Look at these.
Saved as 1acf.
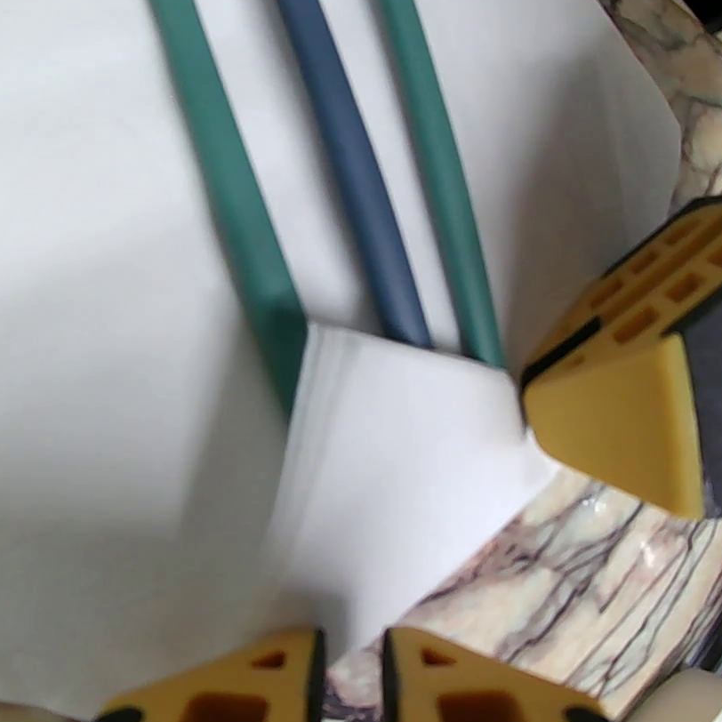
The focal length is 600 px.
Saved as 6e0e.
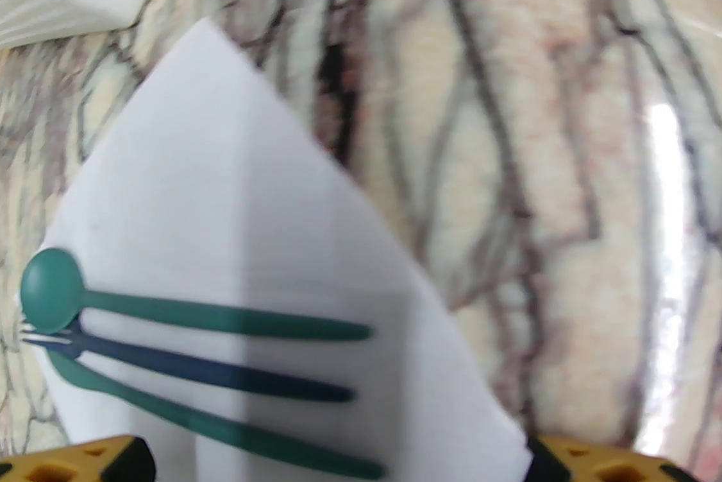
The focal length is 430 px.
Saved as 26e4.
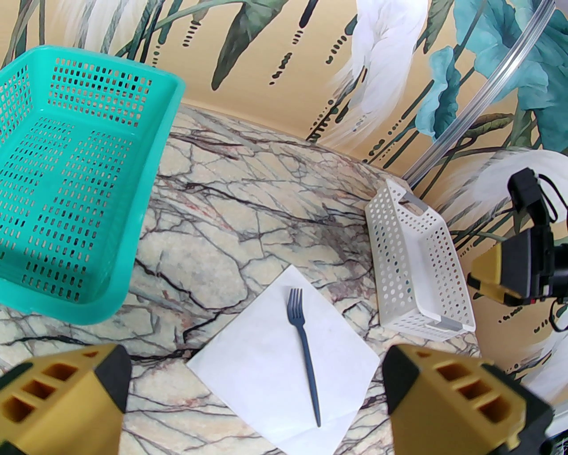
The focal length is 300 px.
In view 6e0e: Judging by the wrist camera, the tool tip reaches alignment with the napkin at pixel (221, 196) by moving up.
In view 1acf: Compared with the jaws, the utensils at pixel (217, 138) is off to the left.
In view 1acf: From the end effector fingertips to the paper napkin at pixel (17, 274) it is 2.9 in.
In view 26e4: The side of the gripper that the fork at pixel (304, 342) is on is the right.
